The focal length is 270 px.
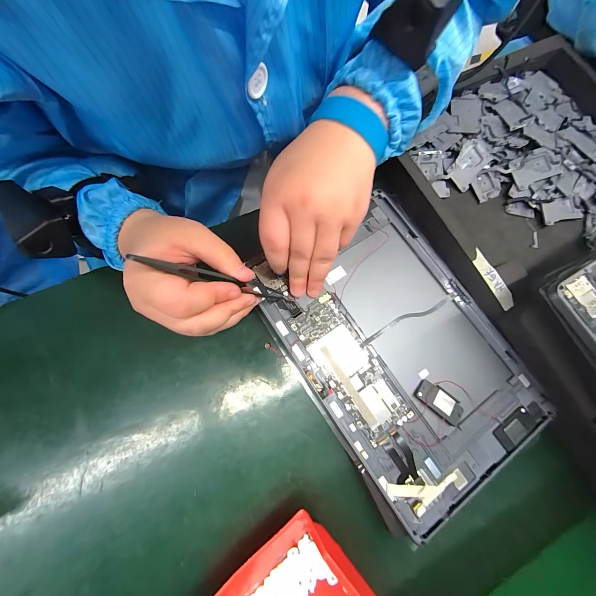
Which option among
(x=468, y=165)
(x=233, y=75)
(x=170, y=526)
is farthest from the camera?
(x=468, y=165)

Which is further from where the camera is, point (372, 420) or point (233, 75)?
point (372, 420)

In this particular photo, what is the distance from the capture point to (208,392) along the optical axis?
23.6 cm

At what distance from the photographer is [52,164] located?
0.736 feet

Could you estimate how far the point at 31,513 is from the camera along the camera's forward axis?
0.200m

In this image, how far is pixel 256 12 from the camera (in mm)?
141

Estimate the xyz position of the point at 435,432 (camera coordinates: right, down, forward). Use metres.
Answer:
(0.114, 0.111, 0.219)

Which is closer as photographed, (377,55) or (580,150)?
(377,55)

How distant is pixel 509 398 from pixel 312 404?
0.562 ft

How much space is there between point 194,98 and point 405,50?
144mm

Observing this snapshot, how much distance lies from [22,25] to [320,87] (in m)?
0.197

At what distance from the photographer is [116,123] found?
0.183m

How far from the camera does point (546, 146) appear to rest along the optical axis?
0.285 meters

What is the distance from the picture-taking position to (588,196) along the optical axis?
285 mm

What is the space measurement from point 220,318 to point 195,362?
0.080 metres

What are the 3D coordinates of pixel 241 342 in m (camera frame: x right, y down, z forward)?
(-0.053, 0.042, 0.248)

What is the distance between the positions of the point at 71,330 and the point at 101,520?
0.515 ft

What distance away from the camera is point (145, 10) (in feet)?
0.489

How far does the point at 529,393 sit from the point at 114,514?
0.355 metres

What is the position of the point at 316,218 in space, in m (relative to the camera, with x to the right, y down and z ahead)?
(0.013, -0.054, 0.179)

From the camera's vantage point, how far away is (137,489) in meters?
0.212

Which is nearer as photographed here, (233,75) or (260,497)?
(233,75)

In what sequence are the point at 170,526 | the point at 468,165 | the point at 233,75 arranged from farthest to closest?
the point at 468,165 > the point at 170,526 > the point at 233,75
